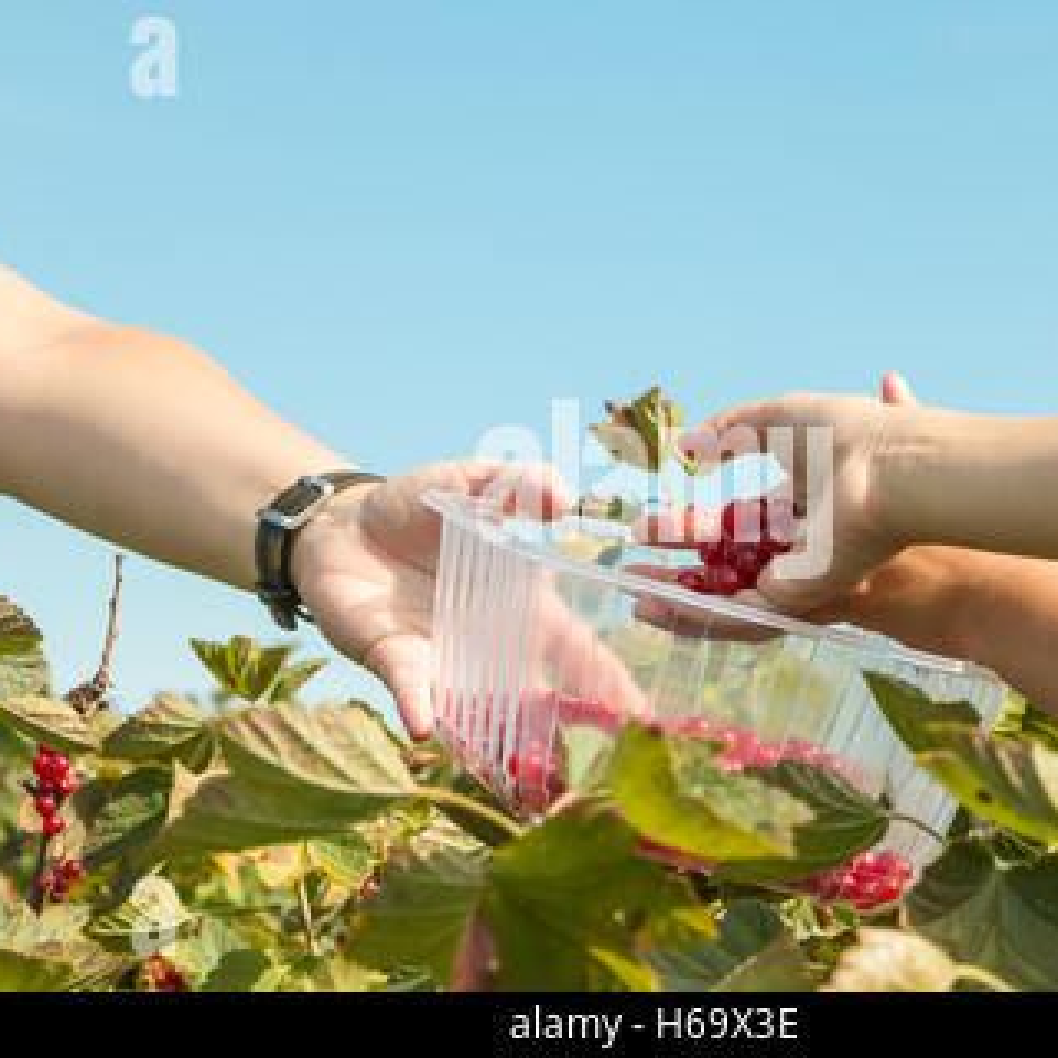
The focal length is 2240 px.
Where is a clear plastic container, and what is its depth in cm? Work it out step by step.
Pixel: (659, 666)
Opposite edges: (434, 606), (990, 719)
Apparent size = sqrt((990 - 434)^2 + (719 - 606)^2) = 567 px
True size: about 17.5 cm
Distance = focal length * true size / apparent size = 2240 * 17.5 / 567 = 69.1 cm
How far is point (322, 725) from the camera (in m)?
0.552
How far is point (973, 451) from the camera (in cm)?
71.7
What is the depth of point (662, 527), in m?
0.805
